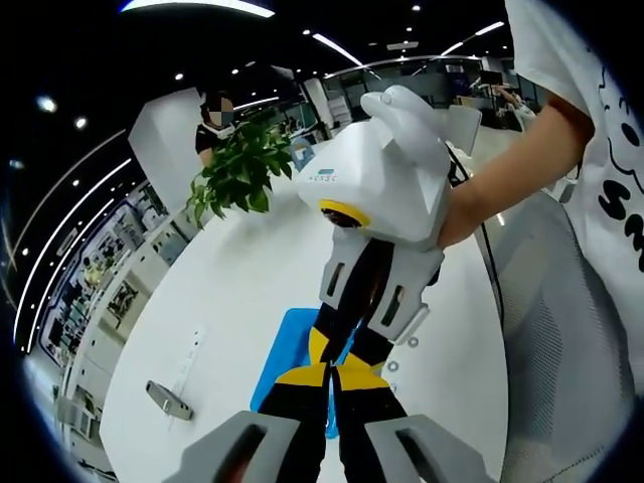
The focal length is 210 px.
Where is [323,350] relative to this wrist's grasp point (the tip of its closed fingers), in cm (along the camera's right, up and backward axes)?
(-1.0, -1.4, -4.0)

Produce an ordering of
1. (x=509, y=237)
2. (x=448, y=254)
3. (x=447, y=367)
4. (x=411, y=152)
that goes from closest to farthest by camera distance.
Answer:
(x=411, y=152), (x=447, y=367), (x=509, y=237), (x=448, y=254)

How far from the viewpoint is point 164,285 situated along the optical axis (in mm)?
715

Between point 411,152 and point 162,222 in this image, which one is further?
point 162,222

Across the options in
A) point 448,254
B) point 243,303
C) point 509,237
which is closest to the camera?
point 509,237

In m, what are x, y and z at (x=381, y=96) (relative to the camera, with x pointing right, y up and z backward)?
(0.024, 0.079, -0.079)

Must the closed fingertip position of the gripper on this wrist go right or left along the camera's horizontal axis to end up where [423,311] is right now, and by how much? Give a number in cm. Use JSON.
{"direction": "right", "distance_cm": 5.3}

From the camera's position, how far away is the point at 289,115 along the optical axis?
4216mm

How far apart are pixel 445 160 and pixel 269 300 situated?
42.2 cm

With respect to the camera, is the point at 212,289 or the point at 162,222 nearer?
the point at 212,289

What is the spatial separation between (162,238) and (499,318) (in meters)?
4.275

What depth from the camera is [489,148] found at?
1960mm

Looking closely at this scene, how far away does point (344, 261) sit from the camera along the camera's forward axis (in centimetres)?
15.8

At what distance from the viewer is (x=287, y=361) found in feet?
0.955

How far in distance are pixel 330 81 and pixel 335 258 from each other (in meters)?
5.966

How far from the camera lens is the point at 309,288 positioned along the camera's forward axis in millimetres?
418

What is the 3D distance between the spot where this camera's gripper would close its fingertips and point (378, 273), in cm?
7.1

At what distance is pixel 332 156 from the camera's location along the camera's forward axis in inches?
3.71

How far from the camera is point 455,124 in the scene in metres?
0.884

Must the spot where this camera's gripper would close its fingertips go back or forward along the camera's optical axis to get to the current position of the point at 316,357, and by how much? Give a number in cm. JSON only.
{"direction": "forward", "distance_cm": 4.2}

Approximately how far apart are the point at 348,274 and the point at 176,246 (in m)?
4.000

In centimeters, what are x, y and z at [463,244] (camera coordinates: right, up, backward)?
(25.4, 2.8, -35.6)

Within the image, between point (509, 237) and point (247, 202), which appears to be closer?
point (509, 237)

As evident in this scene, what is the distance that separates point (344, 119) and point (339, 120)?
0.138m

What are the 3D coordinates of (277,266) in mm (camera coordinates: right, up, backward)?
(-135, -19, -508)

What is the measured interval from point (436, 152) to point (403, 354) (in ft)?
0.864

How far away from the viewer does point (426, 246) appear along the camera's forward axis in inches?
4.46
